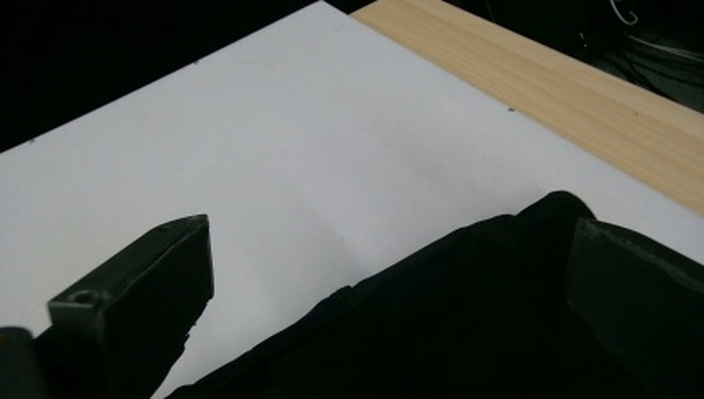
Question: What is the depth value of the wooden strip near (581, 92)? Answer in a sentence.
Answer: The picture puts the wooden strip near (581, 92) at a depth of 24 cm.

Question: What is the depth value of the surface at (495, 321)? Answer in a sentence.
Answer: The picture puts the surface at (495, 321) at a depth of 13 cm.

Question: What is the depth value of the surface at (422, 95)? Answer in a sentence.
Answer: The picture puts the surface at (422, 95) at a depth of 23 cm.

Question: What is the depth value of the surface at (141, 333)? Answer in a sentence.
Answer: The picture puts the surface at (141, 333) at a depth of 6 cm.

Question: What is the depth value of the surface at (527, 62)? Answer in a sentence.
Answer: The picture puts the surface at (527, 62) at a depth of 27 cm.

Question: What is the depth value of the surface at (641, 256)? Answer in a sentence.
Answer: The picture puts the surface at (641, 256) at a depth of 7 cm.

Question: Give me the direct distance from the wooden strip near (581, 92) to the surface at (683, 72). Answer in a sentence.
Answer: The real-world distance between the wooden strip near (581, 92) and the surface at (683, 72) is approximately 129 cm.

Question: Checking: how far is the surface at (683, 72) from my camera right now? Answer in a sentence.
Answer: The surface at (683, 72) is at a depth of 112 cm.

